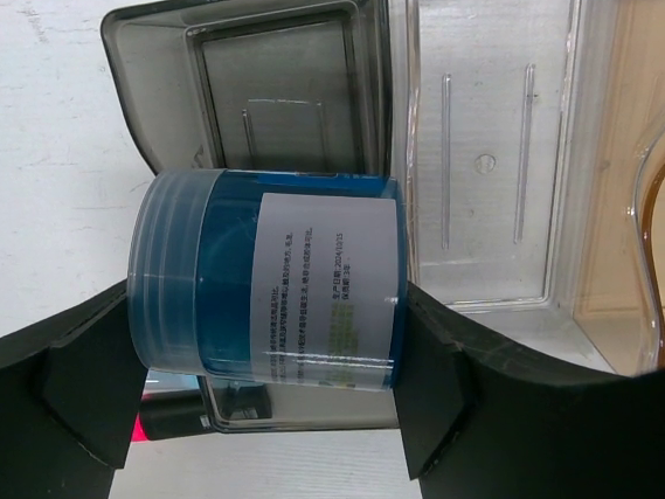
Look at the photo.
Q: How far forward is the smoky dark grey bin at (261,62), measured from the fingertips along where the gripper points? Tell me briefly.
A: 0.090 meters.
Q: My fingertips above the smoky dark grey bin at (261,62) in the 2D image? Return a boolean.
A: False.
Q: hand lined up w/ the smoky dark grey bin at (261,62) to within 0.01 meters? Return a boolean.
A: false
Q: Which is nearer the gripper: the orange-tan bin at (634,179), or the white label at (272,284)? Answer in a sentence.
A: Go with the white label.
